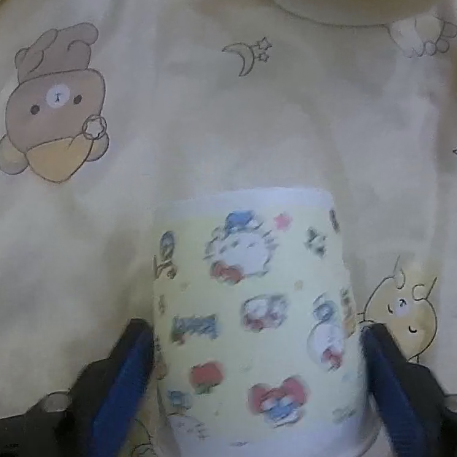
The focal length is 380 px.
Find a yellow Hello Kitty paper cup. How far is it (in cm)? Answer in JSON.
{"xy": [259, 359], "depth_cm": 8.3}
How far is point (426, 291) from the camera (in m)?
0.158
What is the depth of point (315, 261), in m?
0.093
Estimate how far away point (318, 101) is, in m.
0.151
